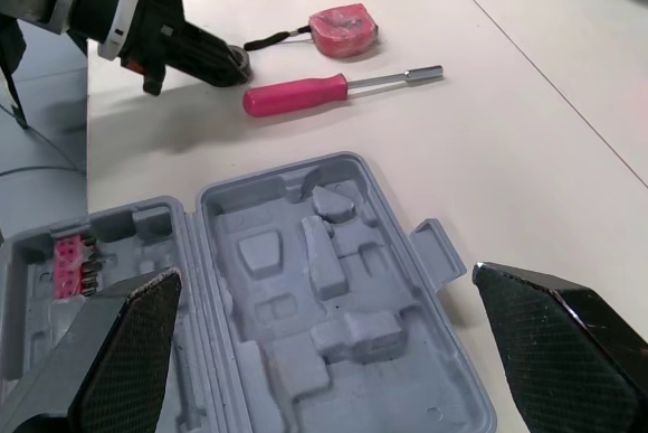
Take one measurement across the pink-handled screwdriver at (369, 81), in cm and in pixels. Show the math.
Real span ≈ 17.5 cm
Edges: (244, 105), (441, 68)
Span in the image = sqrt((441 - 244)^2 + (105 - 68)^2) = 200 px
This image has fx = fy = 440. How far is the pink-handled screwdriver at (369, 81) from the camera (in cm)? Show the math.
Depth = focal length * real span / span in the image = 440 * 17.5 / 200 = 38.5 cm
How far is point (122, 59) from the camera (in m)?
0.34
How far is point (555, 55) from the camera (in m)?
0.40
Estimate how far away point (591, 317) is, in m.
0.07
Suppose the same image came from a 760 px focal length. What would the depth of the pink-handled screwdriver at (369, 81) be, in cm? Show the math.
Depth = focal length * real span / span in the image = 760 * 17.5 / 200 = 66.5 cm
